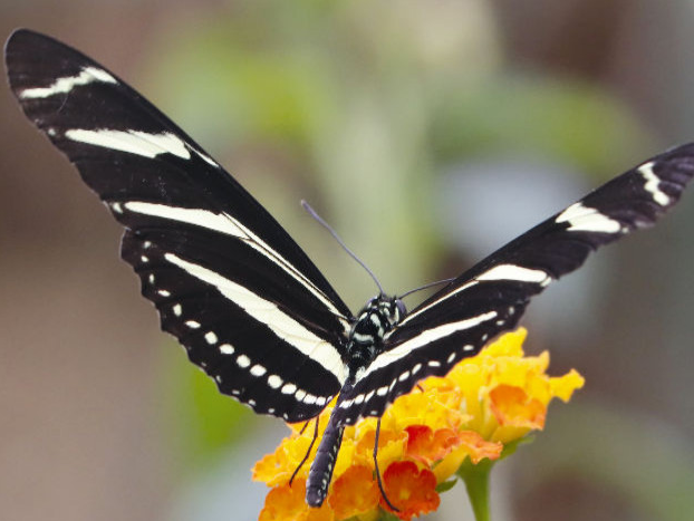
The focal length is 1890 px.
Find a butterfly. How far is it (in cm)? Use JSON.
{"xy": [273, 276], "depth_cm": 20.2}
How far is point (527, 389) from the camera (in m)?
0.16
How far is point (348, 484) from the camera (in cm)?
15.5
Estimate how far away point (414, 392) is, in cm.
16.5
